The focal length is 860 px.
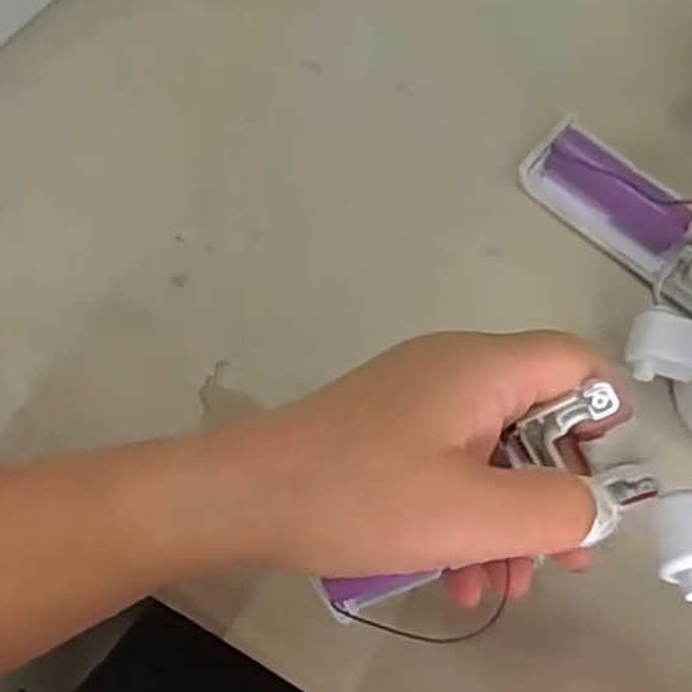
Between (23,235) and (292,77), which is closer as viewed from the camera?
(23,235)

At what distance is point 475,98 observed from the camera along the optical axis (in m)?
0.422

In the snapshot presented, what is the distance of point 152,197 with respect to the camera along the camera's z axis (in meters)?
0.377

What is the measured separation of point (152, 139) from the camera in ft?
1.275

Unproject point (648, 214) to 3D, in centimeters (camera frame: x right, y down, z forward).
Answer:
(12.7, -5.2, 39.8)

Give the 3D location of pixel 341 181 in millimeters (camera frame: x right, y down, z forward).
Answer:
(-4, -70, 400)

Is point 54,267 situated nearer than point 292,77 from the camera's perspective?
Yes

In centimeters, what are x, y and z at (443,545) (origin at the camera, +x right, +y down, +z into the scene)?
(2.3, 5.0, 20.9)

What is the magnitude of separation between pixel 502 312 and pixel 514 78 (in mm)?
112

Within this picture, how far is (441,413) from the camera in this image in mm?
216

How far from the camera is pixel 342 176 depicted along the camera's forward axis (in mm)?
401

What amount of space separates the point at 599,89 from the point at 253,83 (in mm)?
158

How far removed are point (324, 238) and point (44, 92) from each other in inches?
5.52

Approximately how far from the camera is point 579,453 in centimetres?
26.2

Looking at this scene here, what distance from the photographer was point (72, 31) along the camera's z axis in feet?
1.326

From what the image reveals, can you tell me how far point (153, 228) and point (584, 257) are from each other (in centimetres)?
18.8

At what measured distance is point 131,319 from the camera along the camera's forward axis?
0.358 metres

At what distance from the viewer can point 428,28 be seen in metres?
0.432

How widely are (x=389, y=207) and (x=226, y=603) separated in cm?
18.9

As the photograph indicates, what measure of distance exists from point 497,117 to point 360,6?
0.083m
